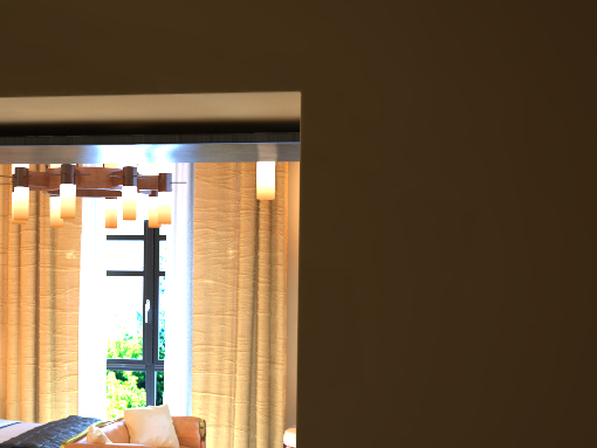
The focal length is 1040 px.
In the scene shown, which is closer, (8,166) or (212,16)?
(212,16)

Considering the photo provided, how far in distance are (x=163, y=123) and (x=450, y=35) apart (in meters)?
1.25

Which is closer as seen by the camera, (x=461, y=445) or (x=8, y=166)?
(x=461, y=445)

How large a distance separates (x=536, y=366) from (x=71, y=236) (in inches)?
220

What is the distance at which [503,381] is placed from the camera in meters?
3.40

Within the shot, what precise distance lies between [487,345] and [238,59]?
1258 millimetres

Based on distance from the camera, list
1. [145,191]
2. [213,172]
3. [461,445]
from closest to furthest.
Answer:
[461,445]
[145,191]
[213,172]

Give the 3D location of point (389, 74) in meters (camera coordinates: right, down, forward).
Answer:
(0.29, -0.49, 3.50)

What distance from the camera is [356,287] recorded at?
3.46 meters

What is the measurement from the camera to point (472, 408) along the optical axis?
3.40 meters

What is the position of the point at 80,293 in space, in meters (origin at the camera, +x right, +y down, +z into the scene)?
(-1.77, 0.55, 8.29)

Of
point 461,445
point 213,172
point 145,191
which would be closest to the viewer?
point 461,445

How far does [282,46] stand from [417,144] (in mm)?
555

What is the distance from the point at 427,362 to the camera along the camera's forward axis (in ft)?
11.2

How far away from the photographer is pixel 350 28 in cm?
352

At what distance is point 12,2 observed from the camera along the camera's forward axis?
11.9ft

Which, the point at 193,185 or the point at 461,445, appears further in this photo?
the point at 193,185

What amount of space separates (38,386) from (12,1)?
5.23 meters

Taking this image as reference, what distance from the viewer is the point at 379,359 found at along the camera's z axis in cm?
344

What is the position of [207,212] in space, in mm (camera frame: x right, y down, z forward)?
(-720, -92, 8234)

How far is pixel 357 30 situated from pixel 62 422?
4.37 meters

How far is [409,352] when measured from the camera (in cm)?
343

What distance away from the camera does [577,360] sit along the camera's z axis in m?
3.38
